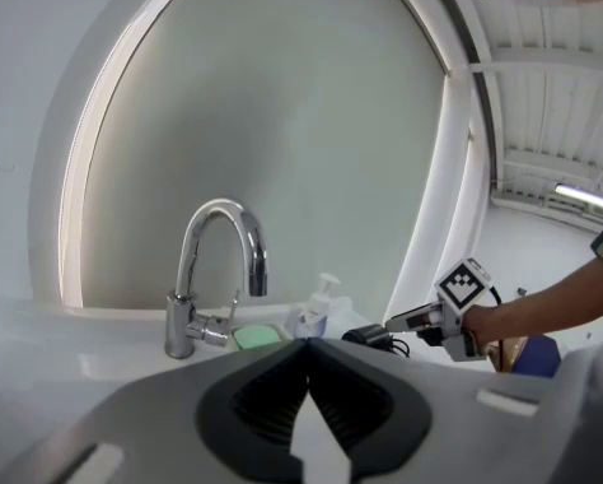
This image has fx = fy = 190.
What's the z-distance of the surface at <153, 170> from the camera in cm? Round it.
roughly 33 cm
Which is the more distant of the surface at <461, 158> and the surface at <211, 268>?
the surface at <461, 158>
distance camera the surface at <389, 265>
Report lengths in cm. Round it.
roughly 105 cm
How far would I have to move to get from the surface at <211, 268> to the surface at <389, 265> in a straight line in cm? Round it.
roughly 96 cm
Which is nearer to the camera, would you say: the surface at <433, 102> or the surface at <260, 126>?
the surface at <260, 126>
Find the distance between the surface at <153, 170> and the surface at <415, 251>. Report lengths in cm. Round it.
roughly 136 cm
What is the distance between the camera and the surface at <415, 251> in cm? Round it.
roughly 116 cm
